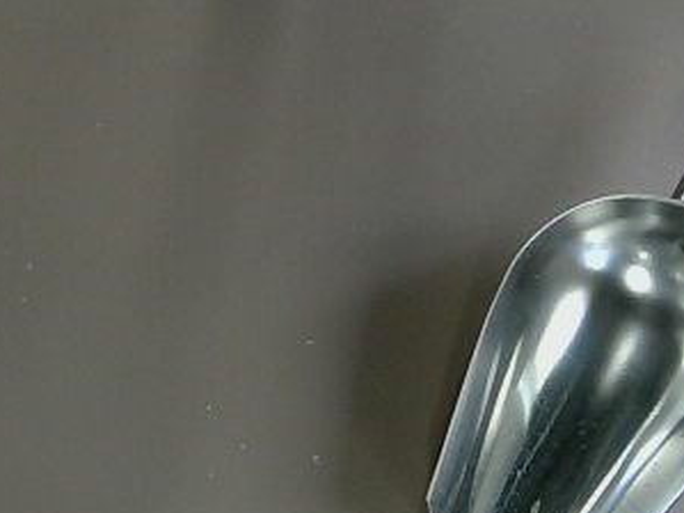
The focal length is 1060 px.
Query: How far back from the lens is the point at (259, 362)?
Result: 39cm.
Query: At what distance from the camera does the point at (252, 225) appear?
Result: 40cm.
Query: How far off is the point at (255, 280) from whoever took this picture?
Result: 39cm.
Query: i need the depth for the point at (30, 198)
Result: 39cm.
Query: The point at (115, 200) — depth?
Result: 39cm.
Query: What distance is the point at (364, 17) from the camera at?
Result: 41cm.
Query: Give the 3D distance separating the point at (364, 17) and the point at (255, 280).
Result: 11cm.
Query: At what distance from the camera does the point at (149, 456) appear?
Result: 38cm.
